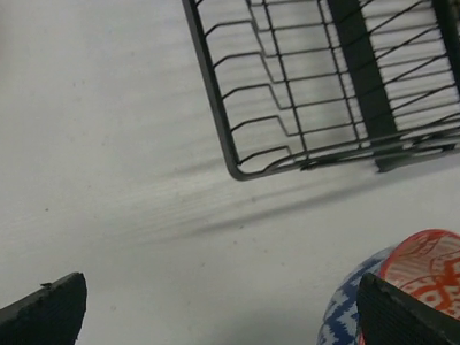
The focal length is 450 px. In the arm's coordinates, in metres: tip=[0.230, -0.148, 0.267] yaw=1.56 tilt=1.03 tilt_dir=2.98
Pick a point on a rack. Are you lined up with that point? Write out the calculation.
Rack: at (339, 58)
Where the gripper would land if lowered straight down: (157, 307)
Error right in the image: about 0.175 m
Error up in the image: about 0.253 m
Image right, in the arm's axes = (cos(yaw), sin(yaw)) = (cos(1.56), sin(1.56)) = (0.011, 1.000)
Image up, in the arm's axes = (-sin(yaw), cos(yaw)) = (-1.000, 0.011)
Move = error right * image right + error up * image up = 0.175 * (0.011, 1.000) + 0.253 * (-1.000, 0.011) = (-0.251, 0.178) m
New position = tip + move = (0.230, -0.148) + (-0.251, 0.178) = (-0.021, 0.030) m
Distance to move = sqrt((-0.251)^2 + 0.178^2) = 0.308 m
Lined up (within 0.02 m)? 0.308 >= 0.02, so no
